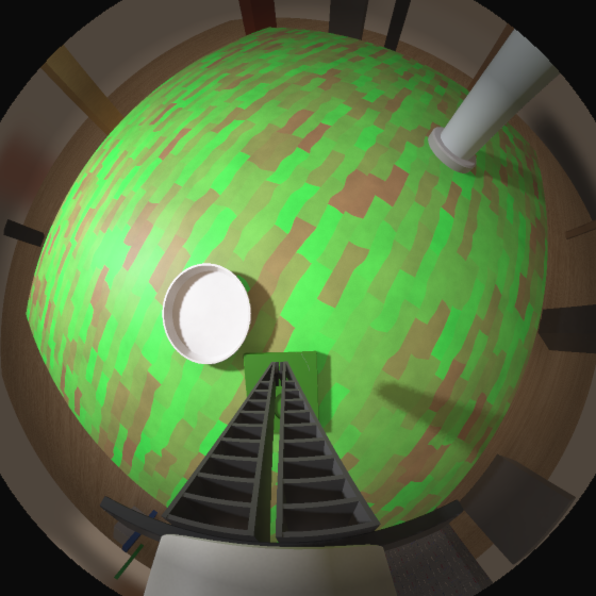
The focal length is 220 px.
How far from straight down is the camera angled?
5°
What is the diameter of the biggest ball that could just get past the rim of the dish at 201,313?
4 in
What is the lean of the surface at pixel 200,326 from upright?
90°
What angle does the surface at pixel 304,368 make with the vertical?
90°
